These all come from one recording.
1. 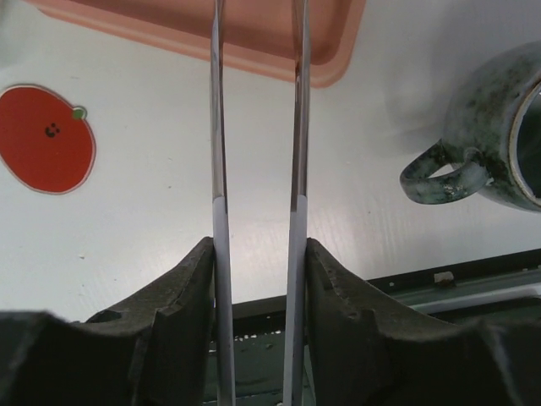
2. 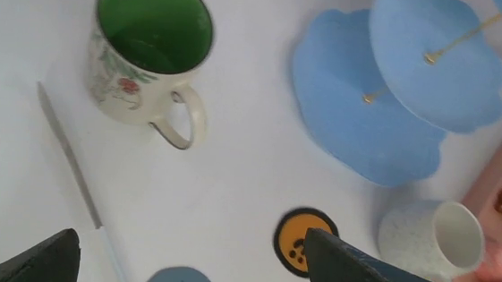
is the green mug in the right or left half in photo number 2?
left
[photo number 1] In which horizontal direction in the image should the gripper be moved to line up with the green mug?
right
